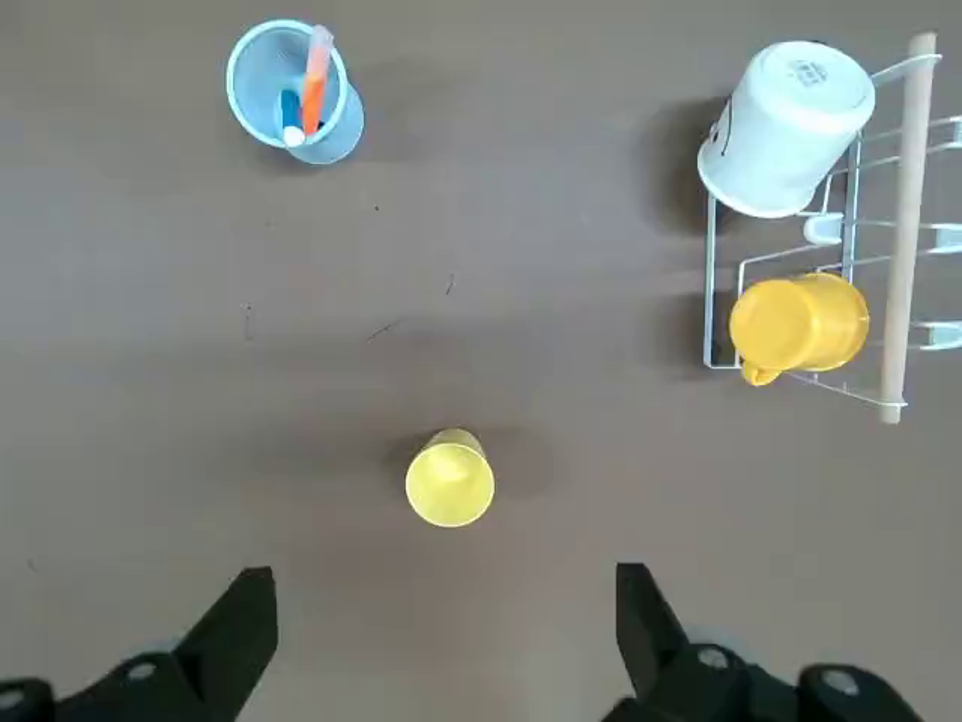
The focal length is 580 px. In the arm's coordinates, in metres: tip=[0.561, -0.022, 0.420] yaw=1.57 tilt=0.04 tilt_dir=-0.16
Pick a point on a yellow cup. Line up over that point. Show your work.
Yellow cup: pixel (806, 322)
Where the gripper would land: (478, 352)
Error right in the picture ≈ 0.226 m
Error up in the picture ≈ 0.042 m
Picture right, in the arm's axes = (cos(yaw), sin(yaw)) = (cos(1.57), sin(1.57)) = (0.001, 1.000)
Picture up, in the arm's axes = (-sin(yaw), cos(yaw)) = (-1.000, 0.001)
Move = error right × picture right + error up × picture up = 0.226 × (0.001, 1.000) + 0.042 × (-1.000, 0.001) = (-0.042, 0.226) m
Goal = tip + move = (0.561, -0.022) + (-0.042, 0.226) = (0.519, 0.204) m
Length of the move = √((-0.042)² + 0.226²) = 0.230 m
Lined up before the move (within 0.02 m)? 0.230 ≥ 0.02, so no
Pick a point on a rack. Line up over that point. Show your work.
Rack: pixel (827, 226)
Where the gripper would land: (478, 352)
Error right in the picture ≈ 0.240 m
Error up in the picture ≈ 0.106 m
Picture right, in the arm's axes = (cos(yaw), sin(yaw)) = (cos(1.57), sin(1.57)) = (0.001, 1.000)
Picture up, in the arm's axes = (-sin(yaw), cos(yaw)) = (-1.000, 0.001)
Move = error right × picture right + error up × picture up = 0.240 × (0.001, 1.000) + 0.106 × (-1.000, 0.001) = (-0.106, 0.240) m
Goal = tip + move = (0.561, -0.022) + (-0.106, 0.240) = (0.455, 0.218) m
Length of the move = √((-0.106)² + 0.240²) = 0.262 m
Lined up before the move (within 0.02 m)? 0.262 ≥ 0.02, so no
